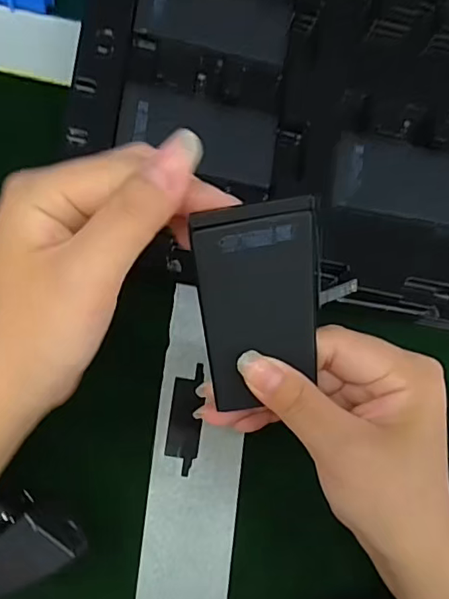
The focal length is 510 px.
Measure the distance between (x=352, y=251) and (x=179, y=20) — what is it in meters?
0.163

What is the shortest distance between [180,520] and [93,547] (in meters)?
0.050

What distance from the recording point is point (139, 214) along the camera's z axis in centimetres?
17.6

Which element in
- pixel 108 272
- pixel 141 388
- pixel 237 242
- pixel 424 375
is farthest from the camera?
pixel 141 388

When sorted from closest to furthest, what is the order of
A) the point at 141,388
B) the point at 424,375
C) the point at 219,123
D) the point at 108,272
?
the point at 108,272
the point at 424,375
the point at 141,388
the point at 219,123

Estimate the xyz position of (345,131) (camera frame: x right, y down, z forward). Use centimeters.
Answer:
(6.6, -9.0, 32.9)

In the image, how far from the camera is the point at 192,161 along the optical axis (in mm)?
177

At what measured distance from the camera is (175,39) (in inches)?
12.72

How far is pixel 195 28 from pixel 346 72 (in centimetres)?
9.0

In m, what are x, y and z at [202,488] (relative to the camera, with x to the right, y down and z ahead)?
(-0.012, 0.107, 0.272)

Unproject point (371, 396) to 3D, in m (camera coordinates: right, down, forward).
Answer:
(0.061, 0.042, 0.218)

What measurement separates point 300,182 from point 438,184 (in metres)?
0.084

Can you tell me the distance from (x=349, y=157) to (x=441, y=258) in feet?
0.256

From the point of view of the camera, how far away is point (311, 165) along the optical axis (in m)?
0.317

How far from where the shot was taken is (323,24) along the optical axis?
34.1cm

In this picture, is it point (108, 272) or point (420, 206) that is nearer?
point (108, 272)

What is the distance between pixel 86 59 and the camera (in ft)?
1.007

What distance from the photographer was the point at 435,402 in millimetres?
216

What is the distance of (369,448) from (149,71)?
0.235 m

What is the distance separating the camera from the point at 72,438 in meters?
0.255

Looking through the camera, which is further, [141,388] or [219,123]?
[219,123]

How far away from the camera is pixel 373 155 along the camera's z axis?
330 mm

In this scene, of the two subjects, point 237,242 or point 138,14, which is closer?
point 237,242
